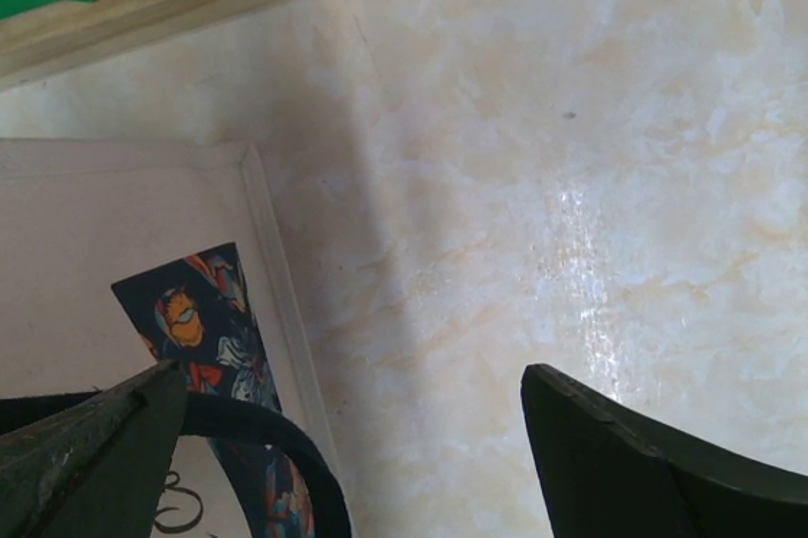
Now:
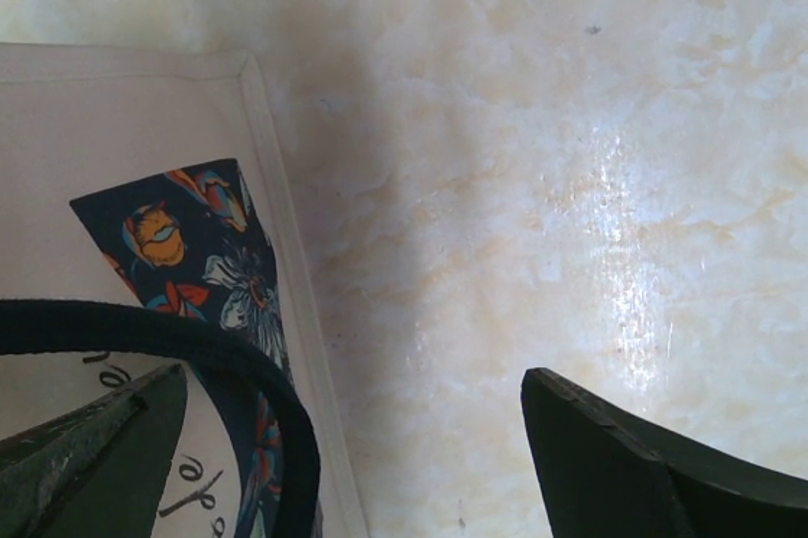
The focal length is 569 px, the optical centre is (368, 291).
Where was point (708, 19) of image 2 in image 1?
[670, 105]
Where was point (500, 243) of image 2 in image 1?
[496, 309]
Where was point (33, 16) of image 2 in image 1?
[43, 109]
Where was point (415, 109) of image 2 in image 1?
[411, 188]
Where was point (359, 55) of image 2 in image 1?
[357, 140]
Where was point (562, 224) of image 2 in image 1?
[553, 289]
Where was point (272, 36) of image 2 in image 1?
[275, 125]
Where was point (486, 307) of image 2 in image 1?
[485, 369]
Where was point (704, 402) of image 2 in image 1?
hidden
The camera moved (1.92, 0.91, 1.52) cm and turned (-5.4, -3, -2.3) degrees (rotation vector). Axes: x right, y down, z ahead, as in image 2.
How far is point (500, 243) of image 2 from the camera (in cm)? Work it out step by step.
In image 1: (496, 309)
Lens distortion: small
With the camera's turn undone = (496, 309) rotated by (5.4, 3, 2.3) degrees = (528, 261)
Parallax in x = 528 - 500 = 28 px
Pixels from centre = 528 - 368 = 160 px
Depth = (focal length * move right - pixels from centre * move ahead) / parallax = (569 * 1.92 - 160 * 1.52) / 28 = (1092.48 - 243.2) / 28 = 849.28 / 28 = 30.3 cm
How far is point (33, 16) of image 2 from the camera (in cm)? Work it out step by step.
In image 1: (43, 109)
Lens distortion: small
With the camera's turn undone = (43, 109) rotated by (5.4, 3, 2.3) degrees = (79, 41)
Parallax in x = 79 - 33 = 46 px
Pixels from centre = 79 - 368 = -289 px
Depth = (focal length * move right - pixels from centre * move ahead) / parallax = (569 * 1.92 - (-289) * 1.52) / 46 = (1092.48 - (-439.28)) / 46 = 1531.76 / 46 = 33.3 cm
